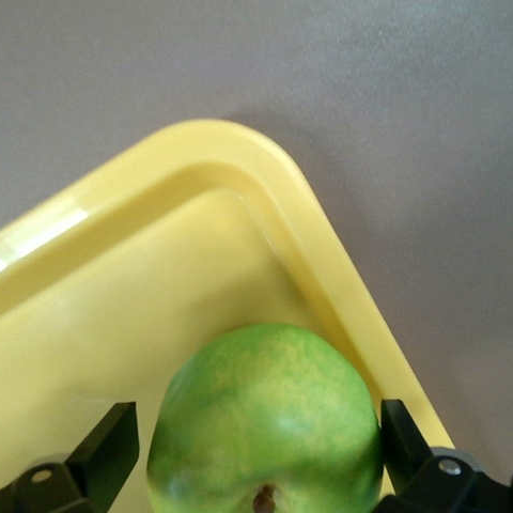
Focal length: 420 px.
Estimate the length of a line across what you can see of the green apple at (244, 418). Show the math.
True size ≈ 6.9 cm
Edges: (158, 418), (376, 418)
Size in the image = 376 - 158 = 218 px
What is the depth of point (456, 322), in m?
0.187
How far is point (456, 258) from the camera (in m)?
0.180
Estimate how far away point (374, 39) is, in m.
0.159
